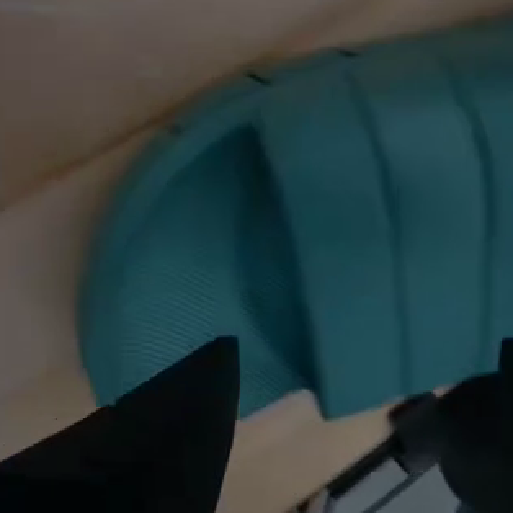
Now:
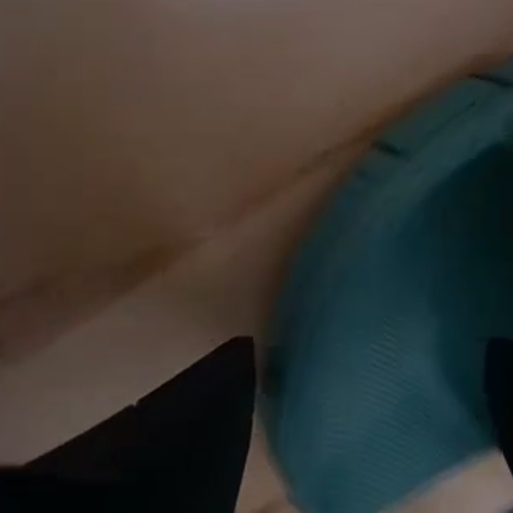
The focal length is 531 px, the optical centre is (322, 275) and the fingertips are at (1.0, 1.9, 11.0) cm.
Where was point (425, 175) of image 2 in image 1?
[192, 147]
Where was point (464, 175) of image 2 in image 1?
[220, 150]
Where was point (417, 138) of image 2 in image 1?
[192, 120]
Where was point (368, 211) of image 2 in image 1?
[152, 172]
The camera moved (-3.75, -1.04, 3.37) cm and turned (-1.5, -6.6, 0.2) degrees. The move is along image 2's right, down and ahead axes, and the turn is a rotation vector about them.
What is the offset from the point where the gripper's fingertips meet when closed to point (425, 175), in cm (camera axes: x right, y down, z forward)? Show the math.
Same point in image 1: (192, 147)
Lens distortion: small
Without the rotation = (192, 147) rotated by (1.5, 6.6, -0.2) degrees = (254, 135)
Disparity in x = 254 − 425 = -171 px
Pixels from centre = 254 − 322 = -68 px
Depth = (focal length × move right − pixels from centre × move ahead) ÷ disparity = (531 × (-3.75) − (-68) × 3.37) ÷ (-171) = (-1991.25 − (-229.16)) ÷ (-171) = -1762.09 ÷ (-171) = 10.3 cm
Right of the camera = (x − centre x) × depth ÷ focal length = (425 − 322) × 10.3 ÷ 531 = 2.0 cm
Down from the camera = (y − centre y) × depth ÷ focal length = (175 − 275) × 10.3 ÷ 531 = -1.9 cm
Offset = (right, down, depth) − fingertips = (2.0, -1.9, 10.3) − (1.0, 1.9, 11.0) = (1.0, -3.8, -0.7) cm
Would closing now pinch that exact spot? no
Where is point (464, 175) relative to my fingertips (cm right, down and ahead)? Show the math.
Same point in image 1: (220, 150)
Lens distortion: small
Without the rotation = (220, 150) rotated by (1.5, 6.6, -0.2) degrees = (281, 138)
Disparity in x = 281 − 464 = -183 px
Pixels from centre = 281 − 322 = -41 px
Depth = (focal length × move right − pixels from centre × move ahead) ÷ disparity = (531 × (-3.75) − (-41) × 3.37) ÷ (-183) = (-1991.25 − (-138.17)) ÷ (-183) = -1853.08 ÷ (-183) = 10.1 cm
Right of the camera = (x − centre x) × depth ÷ focal length = (464 − 322) × 10.1 ÷ 531 = 2.7 cm
Down from the camera = (y − centre y) × depth ÷ focal length = (175 − 275) × 10.1 ÷ 531 = -1.9 cm
Offset = (right, down, depth) − fingertips = (2.7, -1.9, 10.1) − (1.0, 1.9, 11.0) = (1.7, -3.8, -0.9) cm
Would closing now pinch that exact spot? no
